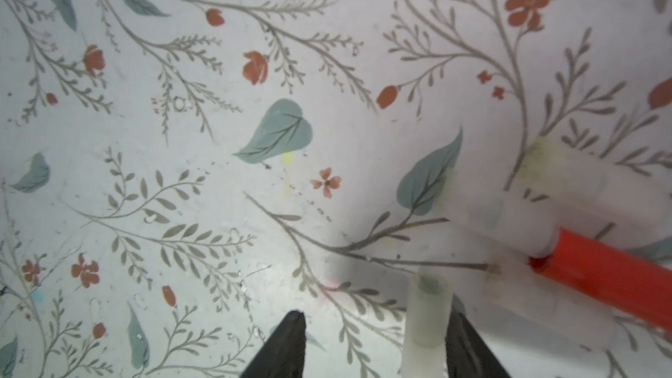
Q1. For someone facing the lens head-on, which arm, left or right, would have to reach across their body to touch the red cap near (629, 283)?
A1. right

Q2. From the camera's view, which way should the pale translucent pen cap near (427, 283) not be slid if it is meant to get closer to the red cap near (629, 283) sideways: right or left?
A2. left

